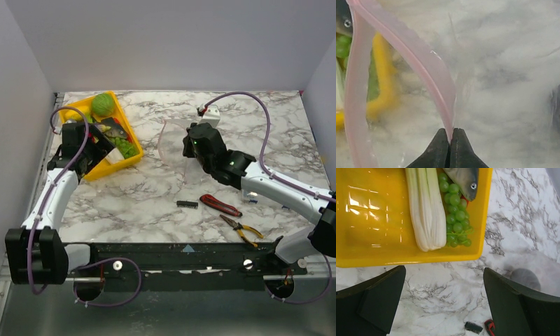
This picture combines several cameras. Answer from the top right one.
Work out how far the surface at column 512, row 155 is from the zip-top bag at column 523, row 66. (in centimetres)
12 cm
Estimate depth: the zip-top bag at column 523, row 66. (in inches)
15 in
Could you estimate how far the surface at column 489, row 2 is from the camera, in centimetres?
43 cm
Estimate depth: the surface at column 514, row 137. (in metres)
0.36 m
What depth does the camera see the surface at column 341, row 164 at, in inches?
17 in
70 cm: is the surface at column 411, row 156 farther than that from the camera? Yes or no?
No
